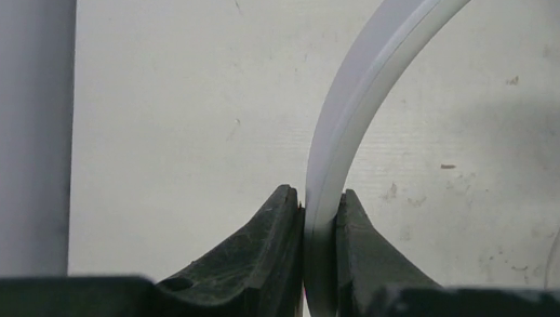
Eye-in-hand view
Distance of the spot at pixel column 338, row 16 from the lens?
43.5 cm
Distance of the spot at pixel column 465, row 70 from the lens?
39.3 cm
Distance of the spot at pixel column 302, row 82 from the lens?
44.5 cm
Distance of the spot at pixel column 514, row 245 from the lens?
37.3 cm
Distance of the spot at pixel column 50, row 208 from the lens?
54.8 cm
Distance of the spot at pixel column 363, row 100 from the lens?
10.5 cm
